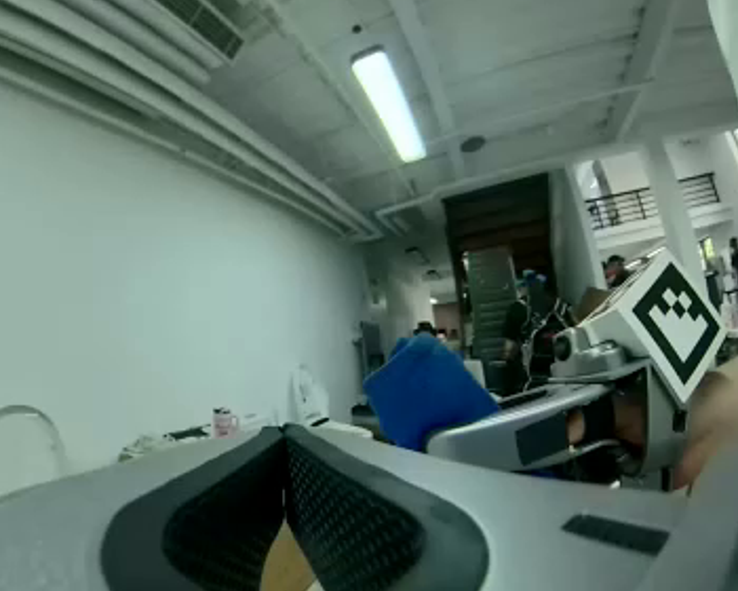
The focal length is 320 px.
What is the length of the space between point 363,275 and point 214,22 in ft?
12.472

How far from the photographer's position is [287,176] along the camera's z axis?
7.928ft

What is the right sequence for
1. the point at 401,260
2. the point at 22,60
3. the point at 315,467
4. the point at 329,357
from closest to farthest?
the point at 315,467 → the point at 22,60 → the point at 329,357 → the point at 401,260

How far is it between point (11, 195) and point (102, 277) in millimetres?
598

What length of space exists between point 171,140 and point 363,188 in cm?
224.3

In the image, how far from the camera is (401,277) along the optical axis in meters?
4.834

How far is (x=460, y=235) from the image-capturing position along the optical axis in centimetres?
401.6

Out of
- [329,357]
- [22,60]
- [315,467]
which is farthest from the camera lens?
[329,357]

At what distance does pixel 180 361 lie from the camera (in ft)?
5.257

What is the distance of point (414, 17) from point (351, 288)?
10.320 feet

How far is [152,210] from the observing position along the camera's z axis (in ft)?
5.020

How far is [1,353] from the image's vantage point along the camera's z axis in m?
0.713

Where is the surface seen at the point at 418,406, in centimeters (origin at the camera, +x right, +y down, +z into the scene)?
(3.3, 7.1, 20.8)

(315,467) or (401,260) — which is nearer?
(315,467)

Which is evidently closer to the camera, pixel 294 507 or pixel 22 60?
pixel 294 507

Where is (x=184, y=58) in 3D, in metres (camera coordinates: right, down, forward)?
(-0.852, -1.214, 1.162)

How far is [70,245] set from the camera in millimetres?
1049

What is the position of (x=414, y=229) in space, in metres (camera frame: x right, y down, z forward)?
(0.652, -0.922, 4.547)

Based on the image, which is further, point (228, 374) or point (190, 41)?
point (228, 374)

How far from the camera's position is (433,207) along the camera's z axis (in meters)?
3.883

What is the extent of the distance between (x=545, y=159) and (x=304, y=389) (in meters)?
3.174

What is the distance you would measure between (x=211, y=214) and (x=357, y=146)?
4.769 ft

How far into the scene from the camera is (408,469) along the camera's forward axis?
0.088 metres
